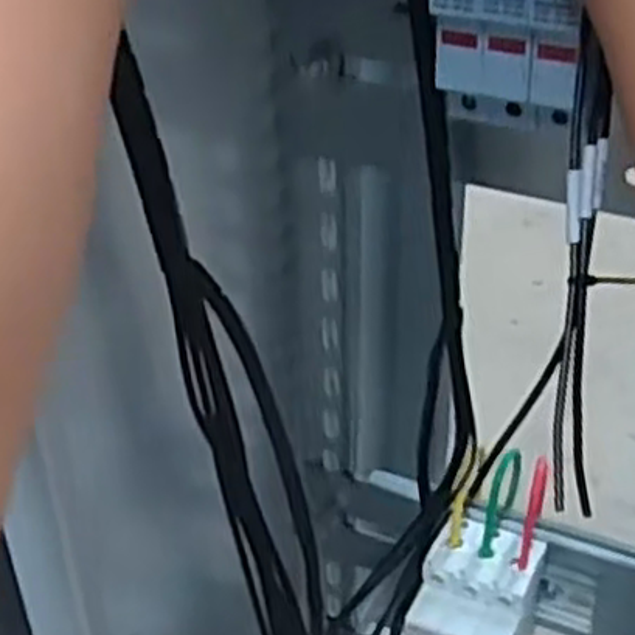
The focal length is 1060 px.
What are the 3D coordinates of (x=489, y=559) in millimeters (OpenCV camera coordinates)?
(88, 123, 530)

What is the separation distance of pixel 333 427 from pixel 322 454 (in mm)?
21

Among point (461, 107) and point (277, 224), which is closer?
point (461, 107)

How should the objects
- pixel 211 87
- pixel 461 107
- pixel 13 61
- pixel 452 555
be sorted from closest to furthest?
1. pixel 13 61
2. pixel 461 107
3. pixel 211 87
4. pixel 452 555

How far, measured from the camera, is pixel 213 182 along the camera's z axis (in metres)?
0.512

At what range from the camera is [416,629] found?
0.527 meters

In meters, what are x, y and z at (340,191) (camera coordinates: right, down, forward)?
(0.011, -0.059, 0.502)

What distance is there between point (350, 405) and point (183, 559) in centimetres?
12.0

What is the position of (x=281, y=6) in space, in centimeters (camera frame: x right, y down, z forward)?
(-1.5, -13.5, 47.4)

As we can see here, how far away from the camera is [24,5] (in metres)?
0.203

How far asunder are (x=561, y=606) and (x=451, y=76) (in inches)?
12.39

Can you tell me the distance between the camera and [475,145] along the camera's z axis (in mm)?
470

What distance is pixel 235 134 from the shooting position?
505 mm

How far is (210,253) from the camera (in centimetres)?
52.6

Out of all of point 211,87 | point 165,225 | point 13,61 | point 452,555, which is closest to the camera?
point 13,61

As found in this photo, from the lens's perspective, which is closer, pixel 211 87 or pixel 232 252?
pixel 211 87

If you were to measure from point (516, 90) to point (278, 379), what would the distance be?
9.89 inches

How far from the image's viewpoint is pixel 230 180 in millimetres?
516

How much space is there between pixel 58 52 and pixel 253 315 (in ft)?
1.136

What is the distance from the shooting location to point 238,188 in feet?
1.709

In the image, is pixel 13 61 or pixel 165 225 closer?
pixel 13 61

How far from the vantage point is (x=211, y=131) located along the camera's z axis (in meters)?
0.497
